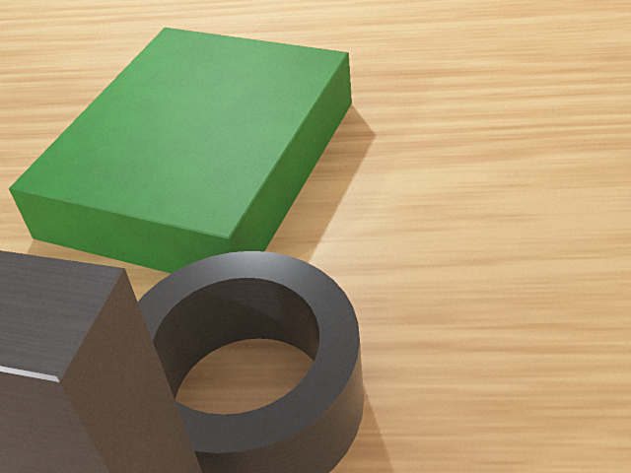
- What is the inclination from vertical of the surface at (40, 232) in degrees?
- 0°.
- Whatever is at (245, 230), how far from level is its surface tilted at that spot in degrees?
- 90°.
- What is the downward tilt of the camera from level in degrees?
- 45°.
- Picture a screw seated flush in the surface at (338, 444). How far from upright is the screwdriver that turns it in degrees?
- 90°.
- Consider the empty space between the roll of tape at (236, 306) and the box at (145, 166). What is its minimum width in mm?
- 16 mm.
